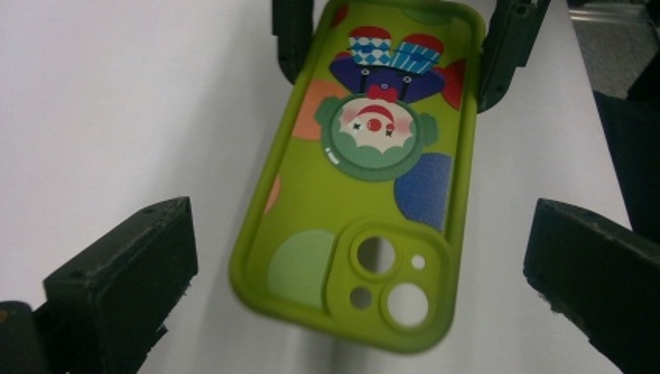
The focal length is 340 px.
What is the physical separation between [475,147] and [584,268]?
0.467 ft

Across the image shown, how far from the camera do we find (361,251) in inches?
4.46

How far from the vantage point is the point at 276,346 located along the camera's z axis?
158mm

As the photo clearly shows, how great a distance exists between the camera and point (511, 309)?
0.164 metres

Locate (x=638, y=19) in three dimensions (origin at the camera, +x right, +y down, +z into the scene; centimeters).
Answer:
(115.9, -62.2, 125.4)

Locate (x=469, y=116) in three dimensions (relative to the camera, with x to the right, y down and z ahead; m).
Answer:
(0.055, -0.027, 0.132)

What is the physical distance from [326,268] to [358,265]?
11 mm

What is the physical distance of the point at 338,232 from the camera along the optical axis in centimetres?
11.6

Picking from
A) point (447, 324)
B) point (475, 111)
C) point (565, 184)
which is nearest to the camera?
point (447, 324)

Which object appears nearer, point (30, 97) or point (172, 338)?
point (172, 338)

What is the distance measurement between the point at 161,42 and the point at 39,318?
0.793 feet

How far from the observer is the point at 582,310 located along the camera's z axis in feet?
0.243

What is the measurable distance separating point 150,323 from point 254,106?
170mm

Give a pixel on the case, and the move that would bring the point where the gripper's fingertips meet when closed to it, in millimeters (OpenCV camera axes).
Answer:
(366,179), offset (3, -9, 11)

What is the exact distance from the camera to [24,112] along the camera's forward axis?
218mm

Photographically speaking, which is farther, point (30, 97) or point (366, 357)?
point (30, 97)

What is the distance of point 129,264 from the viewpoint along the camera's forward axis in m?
0.061

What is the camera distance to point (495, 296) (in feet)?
0.548
